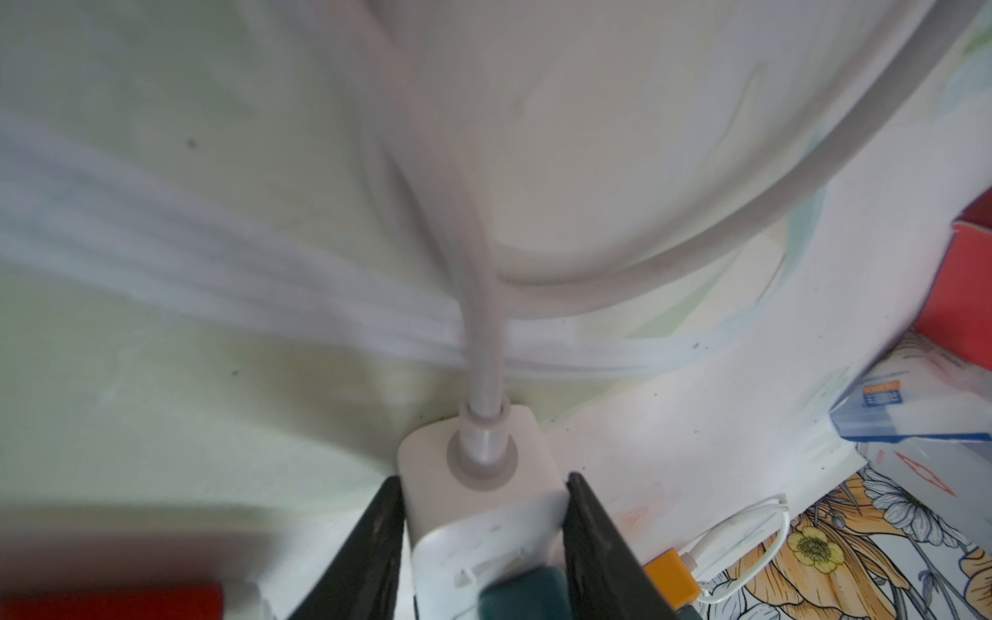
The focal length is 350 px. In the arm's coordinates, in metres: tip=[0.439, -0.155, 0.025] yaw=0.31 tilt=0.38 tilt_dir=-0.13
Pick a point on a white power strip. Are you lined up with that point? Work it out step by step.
White power strip: pixel (483, 531)
Where the gripper would land: (485, 496)
Offset right in the image ≈ -0.004 m
Offset up in the image ≈ 0.006 m (measured parallel to the ground, though from here the point appears below the landing spot)
Image right, in the arm's axes = (cos(yaw), sin(yaw)) = (cos(0.31), sin(0.31)) = (0.952, 0.305)
Image up, in the arm's axes = (-sin(yaw), cos(yaw)) = (-0.305, 0.952)
Move = offset right · image right + offset up · image up = -0.004 · (0.952, 0.305) + 0.006 · (-0.305, 0.952) = (-0.006, 0.004) m
New position = tip + move = (0.439, -0.155) + (-0.006, 0.004) = (0.433, -0.151) m
Length of the move = √((-0.006)² + 0.004²) = 0.007 m
Lined up (within 0.02 m)? 0.007 < 0.02, so yes
